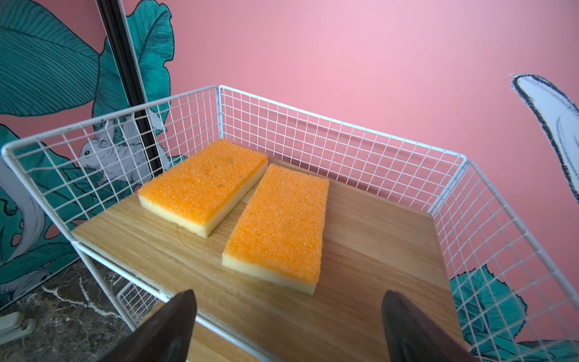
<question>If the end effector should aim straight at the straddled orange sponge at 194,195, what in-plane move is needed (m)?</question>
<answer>Approximately 0.078 m to the left and 0.003 m up.</answer>
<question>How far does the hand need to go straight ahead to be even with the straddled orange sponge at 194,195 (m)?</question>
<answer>0.093 m.</answer>
